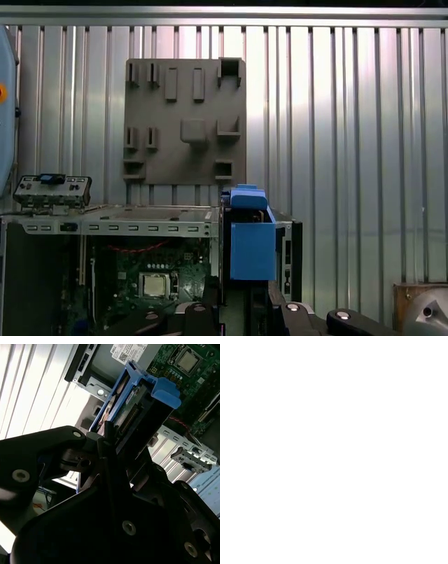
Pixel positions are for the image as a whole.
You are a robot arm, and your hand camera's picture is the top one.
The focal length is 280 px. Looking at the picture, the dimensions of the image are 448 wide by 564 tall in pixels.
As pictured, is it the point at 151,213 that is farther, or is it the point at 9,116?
the point at 9,116

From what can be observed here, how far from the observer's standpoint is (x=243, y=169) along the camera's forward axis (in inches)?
18.75

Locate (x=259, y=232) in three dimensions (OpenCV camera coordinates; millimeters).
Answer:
(15, 26, 120)

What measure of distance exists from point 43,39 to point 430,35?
0.69 m

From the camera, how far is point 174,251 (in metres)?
0.46

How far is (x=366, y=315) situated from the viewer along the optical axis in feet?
1.55

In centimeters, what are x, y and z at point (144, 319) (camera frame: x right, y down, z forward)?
(-2.9, 5.3, 9.8)

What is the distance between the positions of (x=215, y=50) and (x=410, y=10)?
0.35 m

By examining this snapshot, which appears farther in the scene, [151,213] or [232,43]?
[232,43]

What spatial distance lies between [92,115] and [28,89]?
0.12m

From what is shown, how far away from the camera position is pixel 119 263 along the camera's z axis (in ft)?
1.49

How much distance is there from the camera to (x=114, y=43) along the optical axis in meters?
0.48

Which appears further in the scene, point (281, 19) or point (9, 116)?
point (281, 19)

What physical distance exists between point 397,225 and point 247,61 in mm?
389

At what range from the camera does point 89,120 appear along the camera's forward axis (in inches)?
18.84

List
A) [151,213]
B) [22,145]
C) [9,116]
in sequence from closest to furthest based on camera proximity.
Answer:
[151,213] < [9,116] < [22,145]

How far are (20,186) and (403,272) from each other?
0.60 m

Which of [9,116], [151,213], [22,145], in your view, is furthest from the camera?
[22,145]

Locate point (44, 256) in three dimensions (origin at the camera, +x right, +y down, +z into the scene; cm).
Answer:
(-26.9, 12.8, 41.2)

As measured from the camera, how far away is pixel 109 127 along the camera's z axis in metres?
0.48

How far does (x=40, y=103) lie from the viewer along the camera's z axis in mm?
479

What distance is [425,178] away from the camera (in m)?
0.48

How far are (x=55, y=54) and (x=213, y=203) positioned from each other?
380 mm
